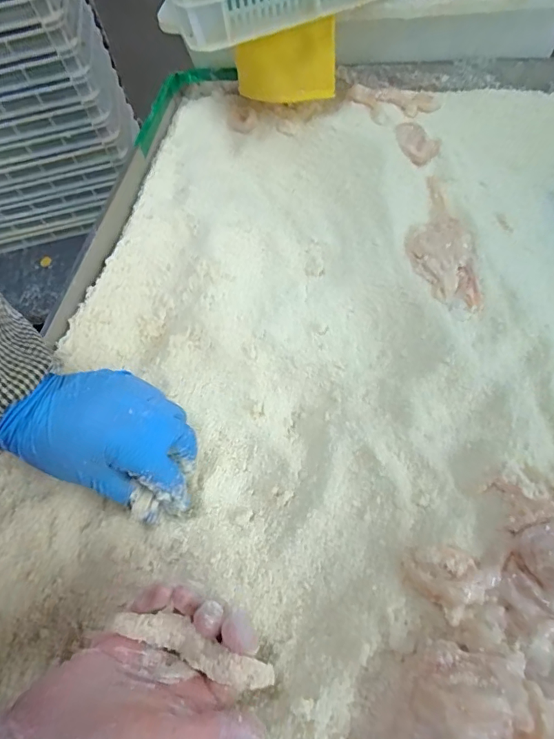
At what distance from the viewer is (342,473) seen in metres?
0.367

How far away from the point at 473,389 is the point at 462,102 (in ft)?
1.335

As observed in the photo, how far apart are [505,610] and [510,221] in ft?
1.290

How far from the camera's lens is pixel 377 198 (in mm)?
510

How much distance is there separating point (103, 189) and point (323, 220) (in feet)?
3.693

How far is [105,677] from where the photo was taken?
0.826 feet

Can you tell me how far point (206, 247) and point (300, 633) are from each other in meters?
0.377

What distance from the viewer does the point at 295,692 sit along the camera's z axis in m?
0.290

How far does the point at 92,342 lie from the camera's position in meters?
0.440

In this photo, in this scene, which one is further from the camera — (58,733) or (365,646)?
(365,646)

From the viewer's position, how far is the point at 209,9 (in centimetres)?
43.8

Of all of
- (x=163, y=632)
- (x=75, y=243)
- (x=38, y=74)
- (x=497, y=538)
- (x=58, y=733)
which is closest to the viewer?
(x=58, y=733)

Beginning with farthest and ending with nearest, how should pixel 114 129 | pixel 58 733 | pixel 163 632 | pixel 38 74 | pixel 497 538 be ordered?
pixel 114 129 → pixel 38 74 → pixel 497 538 → pixel 163 632 → pixel 58 733

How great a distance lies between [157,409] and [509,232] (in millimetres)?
414

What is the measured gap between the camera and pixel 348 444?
0.376m

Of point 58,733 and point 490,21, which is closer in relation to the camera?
point 58,733

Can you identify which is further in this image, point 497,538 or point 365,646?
point 497,538

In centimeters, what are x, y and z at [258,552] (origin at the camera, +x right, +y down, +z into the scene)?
(-1.5, 14.1, 34.5)

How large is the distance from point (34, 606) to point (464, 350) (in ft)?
1.315

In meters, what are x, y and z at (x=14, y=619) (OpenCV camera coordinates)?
(-0.192, 0.183, 0.328)

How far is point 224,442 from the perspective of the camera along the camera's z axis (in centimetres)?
40.3

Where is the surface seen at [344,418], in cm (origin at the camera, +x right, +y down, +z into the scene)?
(6.0, 4.3, 39.6)

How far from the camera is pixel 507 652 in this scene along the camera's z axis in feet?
0.900
